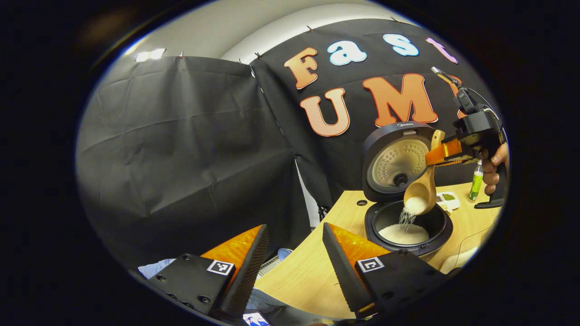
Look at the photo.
Check whether the distance from the camera to pixel (x=370, y=156) exceeds 21 cm.
Yes
Pixel (x=211, y=237): more than 40 cm from the lens or not?
Yes
How far is pixel (x=211, y=237) located from pixel (x=320, y=146)? (in centimeters)
About 95.1 cm
Straight-line distance, pixel (x=324, y=103) to pixel (x=380, y=192)? (in centimeters)
About 70.3 cm
pixel (x=380, y=192) further from lens than pixel (x=324, y=103)
No
Find the distance between pixel (x=329, y=208) and the camera. (in centimeters)
About 126.7 cm
How distant is pixel (x=329, y=208) from pixel (x=370, y=156)? (in centimeters)
About 110.5 cm
